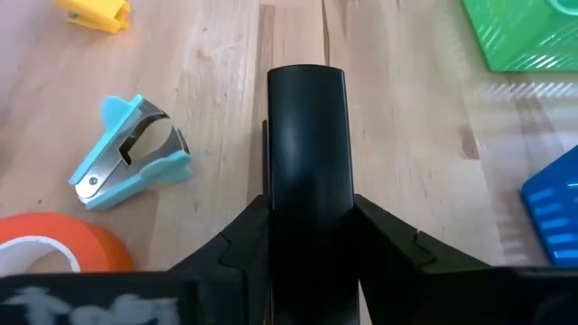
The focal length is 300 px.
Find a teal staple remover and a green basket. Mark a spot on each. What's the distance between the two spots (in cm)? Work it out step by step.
Teal staple remover: at (111, 177), depth: about 13.3 cm
Green basket: at (526, 28), depth: about 16.3 cm
Offset across the image: about 22.9 cm
Depth offset = 16.3 - 13.3 = 3.0 cm
Straight-line distance = sqrt(offset across the image^2 + depth offset^2) = sqrt(22.9^2 + 3.0^2) = 23.1 cm
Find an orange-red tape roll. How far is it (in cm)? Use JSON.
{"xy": [37, 234], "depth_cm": 11.2}
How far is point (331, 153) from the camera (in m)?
0.097
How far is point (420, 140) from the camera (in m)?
0.169
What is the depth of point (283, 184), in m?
0.096
